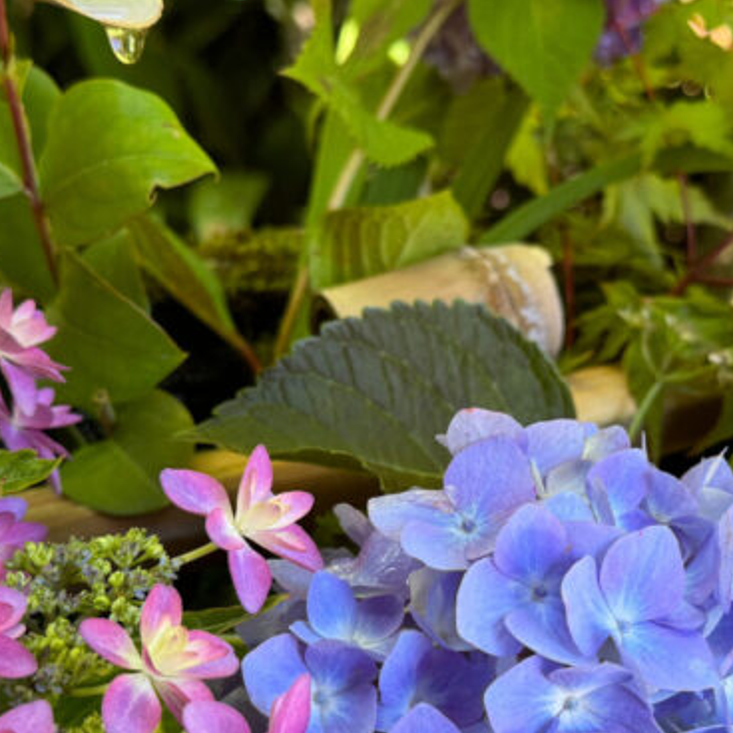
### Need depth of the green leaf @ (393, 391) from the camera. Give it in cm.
Looking through the camera, the green leaf @ (393, 391) is about 47.1 centimetres away.

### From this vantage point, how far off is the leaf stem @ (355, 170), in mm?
The camera sees the leaf stem @ (355, 170) at a depth of 650 millimetres.

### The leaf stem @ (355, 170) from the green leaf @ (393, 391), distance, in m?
The vector from the leaf stem @ (355, 170) to the green leaf @ (393, 391) has a length of 0.200 metres.

